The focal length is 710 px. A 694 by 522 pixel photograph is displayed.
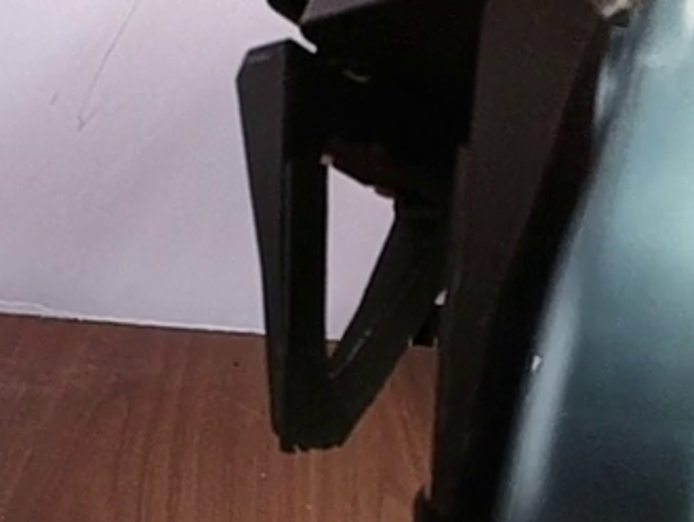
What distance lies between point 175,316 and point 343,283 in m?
0.160

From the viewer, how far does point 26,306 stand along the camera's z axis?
24.68 inches

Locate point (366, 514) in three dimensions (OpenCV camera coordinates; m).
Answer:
(0.011, 0.151, 0.404)

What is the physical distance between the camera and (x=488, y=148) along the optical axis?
0.090 metres

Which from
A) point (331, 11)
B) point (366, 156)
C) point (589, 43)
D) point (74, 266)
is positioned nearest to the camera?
point (589, 43)

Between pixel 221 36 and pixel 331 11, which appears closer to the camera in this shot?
pixel 331 11

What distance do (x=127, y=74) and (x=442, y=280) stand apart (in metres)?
0.482

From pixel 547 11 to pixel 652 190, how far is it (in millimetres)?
44

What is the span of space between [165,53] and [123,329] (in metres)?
0.228

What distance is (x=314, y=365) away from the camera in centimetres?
13.5

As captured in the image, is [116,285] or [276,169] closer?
[276,169]

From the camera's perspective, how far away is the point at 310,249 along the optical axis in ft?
0.438

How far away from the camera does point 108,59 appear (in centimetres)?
55.6

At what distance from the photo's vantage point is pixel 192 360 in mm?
537

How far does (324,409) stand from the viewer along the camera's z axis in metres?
0.137

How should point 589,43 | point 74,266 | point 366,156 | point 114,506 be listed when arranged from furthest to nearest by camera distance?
point 74,266 → point 114,506 → point 366,156 → point 589,43

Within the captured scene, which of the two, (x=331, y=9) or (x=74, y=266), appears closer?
(x=331, y=9)

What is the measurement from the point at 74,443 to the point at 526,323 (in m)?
0.404

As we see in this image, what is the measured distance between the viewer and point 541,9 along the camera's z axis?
8.5 centimetres

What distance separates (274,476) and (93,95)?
0.351 m

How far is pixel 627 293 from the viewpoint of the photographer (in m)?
0.047

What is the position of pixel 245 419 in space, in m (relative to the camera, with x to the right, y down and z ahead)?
(-0.071, 0.108, 0.477)

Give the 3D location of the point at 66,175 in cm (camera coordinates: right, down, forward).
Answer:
(-24.6, -7.8, 58.9)
